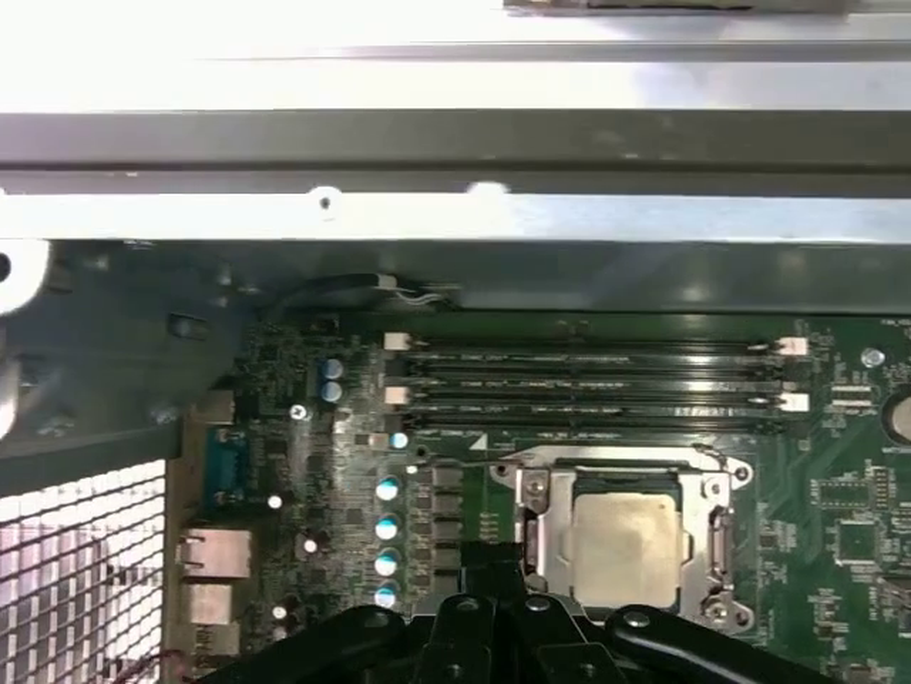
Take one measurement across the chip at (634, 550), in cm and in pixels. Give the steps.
Real size ~ 4.0 cm
Endpoints: (572, 550), (679, 550)
Size in pixels = 679 - 572 = 107 px
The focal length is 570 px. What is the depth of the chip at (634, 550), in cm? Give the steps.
Depth = focal length * real size / size in pixels = 570 * 4.0 / 107 = 21.3 cm
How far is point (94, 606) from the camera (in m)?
0.16
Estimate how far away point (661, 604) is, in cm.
21.2
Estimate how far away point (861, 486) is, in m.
0.22
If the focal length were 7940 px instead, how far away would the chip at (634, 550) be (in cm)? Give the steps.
Depth = focal length * real size / size in pixels = 7940 * 4.0 / 107 = 296.8 cm
